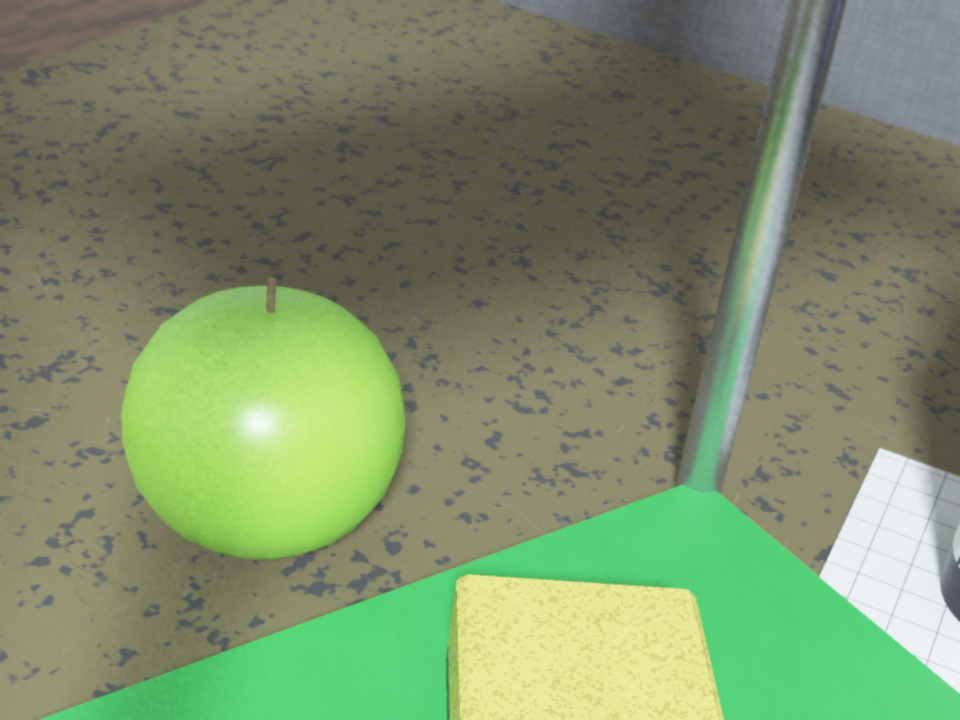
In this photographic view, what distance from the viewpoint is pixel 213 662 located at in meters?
0.394

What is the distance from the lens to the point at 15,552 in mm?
433

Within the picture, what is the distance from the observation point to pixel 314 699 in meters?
0.387

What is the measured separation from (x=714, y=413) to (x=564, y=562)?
0.069m

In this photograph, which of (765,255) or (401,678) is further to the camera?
(765,255)

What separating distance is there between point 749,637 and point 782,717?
1.22 inches

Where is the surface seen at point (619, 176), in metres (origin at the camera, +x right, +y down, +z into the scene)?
(0.066, -0.087, 0.701)

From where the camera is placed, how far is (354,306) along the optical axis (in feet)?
1.878

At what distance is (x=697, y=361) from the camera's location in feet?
1.862

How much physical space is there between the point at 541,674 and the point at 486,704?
0.018 m

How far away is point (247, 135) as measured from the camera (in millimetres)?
692

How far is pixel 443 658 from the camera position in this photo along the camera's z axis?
40.5cm

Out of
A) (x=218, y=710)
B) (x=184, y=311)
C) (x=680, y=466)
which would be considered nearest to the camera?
(x=218, y=710)

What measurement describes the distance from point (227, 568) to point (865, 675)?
18.7cm

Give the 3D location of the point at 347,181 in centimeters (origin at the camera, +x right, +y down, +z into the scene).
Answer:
(-6.0, -8.0, 66.3)

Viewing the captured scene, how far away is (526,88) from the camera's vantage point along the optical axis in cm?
78.1

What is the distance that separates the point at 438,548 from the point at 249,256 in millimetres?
189

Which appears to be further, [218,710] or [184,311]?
[184,311]

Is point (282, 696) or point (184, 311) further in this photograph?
point (184, 311)

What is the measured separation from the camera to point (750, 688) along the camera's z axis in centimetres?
40.9

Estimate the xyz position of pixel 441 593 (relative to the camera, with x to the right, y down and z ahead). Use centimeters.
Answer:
(-1.1, 6.8, 42.7)

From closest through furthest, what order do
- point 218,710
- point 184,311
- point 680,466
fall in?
point 218,710 → point 184,311 → point 680,466
